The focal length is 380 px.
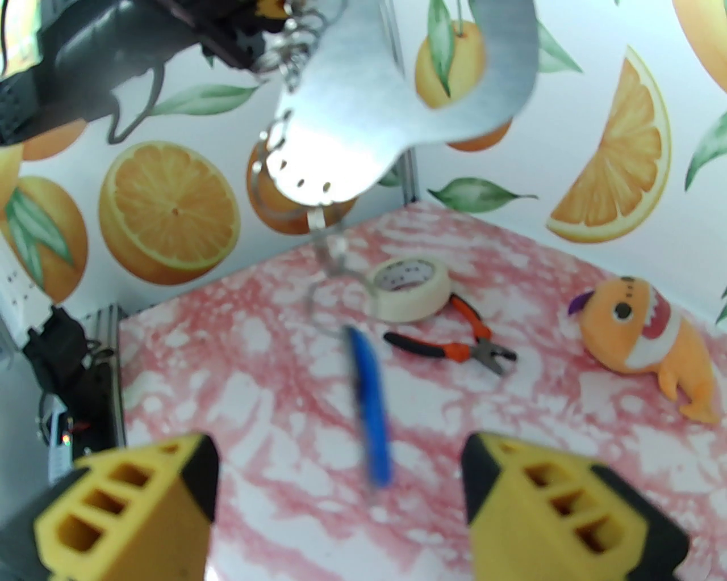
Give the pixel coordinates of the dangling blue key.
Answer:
(370, 408)

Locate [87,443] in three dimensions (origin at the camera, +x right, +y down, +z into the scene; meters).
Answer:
(-0.307, 0.205, 0.340)

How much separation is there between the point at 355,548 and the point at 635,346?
12.29 inches

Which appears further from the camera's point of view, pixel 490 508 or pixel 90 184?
pixel 90 184

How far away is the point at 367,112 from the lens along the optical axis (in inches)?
3.59

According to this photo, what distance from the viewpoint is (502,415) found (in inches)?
12.85

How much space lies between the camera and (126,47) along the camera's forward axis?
145 mm

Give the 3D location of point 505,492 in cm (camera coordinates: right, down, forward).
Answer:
(3.5, 4.7, 6.5)

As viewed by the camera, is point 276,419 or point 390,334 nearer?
point 276,419

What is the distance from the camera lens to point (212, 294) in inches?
24.92

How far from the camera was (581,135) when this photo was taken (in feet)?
1.548

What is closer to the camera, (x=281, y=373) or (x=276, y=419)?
(x=276, y=419)

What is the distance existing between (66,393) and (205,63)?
1.964 feet

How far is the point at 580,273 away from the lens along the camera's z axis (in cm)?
50.0

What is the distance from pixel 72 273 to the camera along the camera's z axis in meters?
0.602

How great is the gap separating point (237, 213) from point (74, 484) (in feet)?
2.378

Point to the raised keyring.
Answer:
(352, 142)

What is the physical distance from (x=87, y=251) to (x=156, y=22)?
24.58 inches

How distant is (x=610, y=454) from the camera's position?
24.5 centimetres
